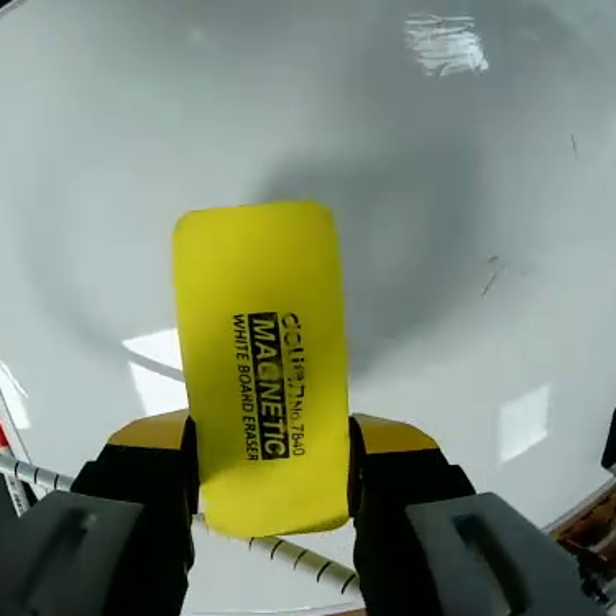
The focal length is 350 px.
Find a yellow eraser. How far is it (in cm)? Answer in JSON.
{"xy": [255, 266], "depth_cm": 9.8}
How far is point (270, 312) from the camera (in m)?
0.096
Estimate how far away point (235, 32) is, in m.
0.166
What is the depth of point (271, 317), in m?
0.096
